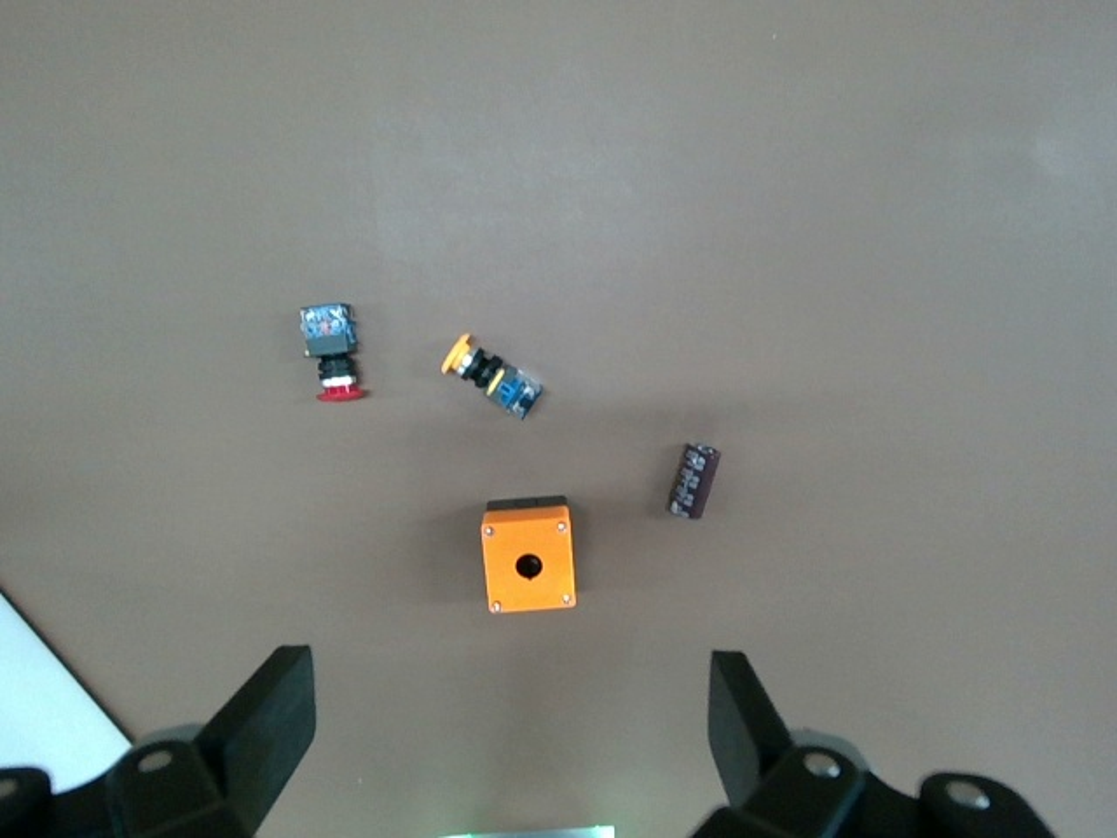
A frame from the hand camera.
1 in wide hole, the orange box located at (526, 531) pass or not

no

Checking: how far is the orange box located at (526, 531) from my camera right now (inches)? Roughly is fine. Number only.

22

